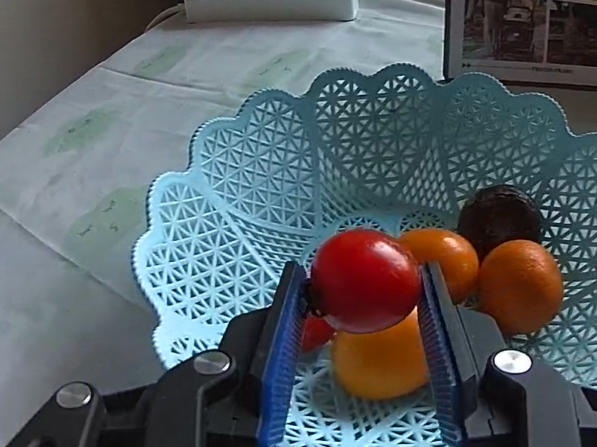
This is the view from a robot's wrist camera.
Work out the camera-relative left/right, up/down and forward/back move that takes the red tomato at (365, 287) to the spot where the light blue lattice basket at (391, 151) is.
1.7 cm right, 3.4 cm up, 15.6 cm forward.
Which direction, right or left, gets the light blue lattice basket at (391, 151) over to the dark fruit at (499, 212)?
Right.
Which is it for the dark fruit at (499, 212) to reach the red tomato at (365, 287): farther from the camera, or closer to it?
Closer.
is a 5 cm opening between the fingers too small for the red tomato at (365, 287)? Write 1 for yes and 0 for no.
0
